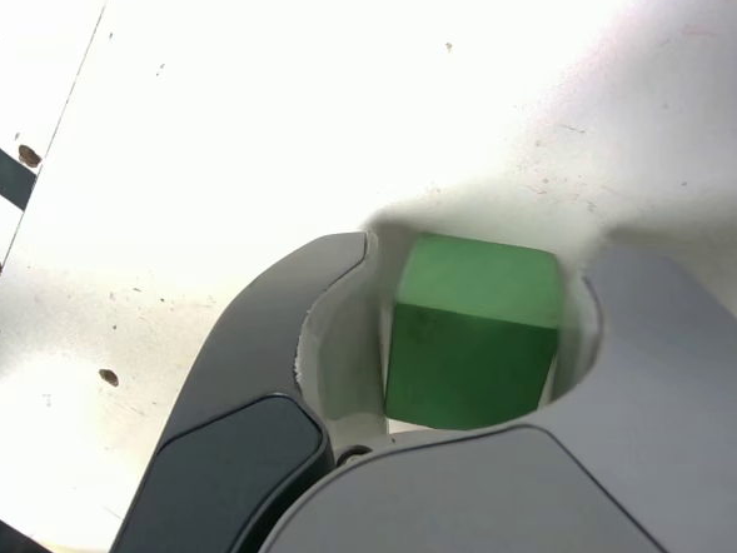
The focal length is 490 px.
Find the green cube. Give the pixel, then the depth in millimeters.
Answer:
(477, 347), 114 millimeters

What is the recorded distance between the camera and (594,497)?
5.3 cm

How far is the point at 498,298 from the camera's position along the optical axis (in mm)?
118

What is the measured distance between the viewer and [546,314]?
0.11 meters

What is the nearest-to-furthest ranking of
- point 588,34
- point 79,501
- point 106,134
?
point 588,34 < point 106,134 < point 79,501

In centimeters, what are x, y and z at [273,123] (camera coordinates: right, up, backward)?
(-2.8, 4.5, -14.3)

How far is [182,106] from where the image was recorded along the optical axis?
5.83 inches

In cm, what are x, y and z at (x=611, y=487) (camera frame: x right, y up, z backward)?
(2.7, -2.4, -5.3)

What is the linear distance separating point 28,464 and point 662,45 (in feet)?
1.21

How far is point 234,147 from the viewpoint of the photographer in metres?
0.15

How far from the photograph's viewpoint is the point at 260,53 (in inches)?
5.27

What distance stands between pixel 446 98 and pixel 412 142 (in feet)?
0.05

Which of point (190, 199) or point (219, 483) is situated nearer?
point (219, 483)

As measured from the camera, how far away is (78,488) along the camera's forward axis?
291mm

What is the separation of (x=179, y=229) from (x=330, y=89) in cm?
7.6

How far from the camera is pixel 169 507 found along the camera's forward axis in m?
0.06

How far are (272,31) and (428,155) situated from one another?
53mm

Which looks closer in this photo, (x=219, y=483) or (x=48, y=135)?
(x=219, y=483)
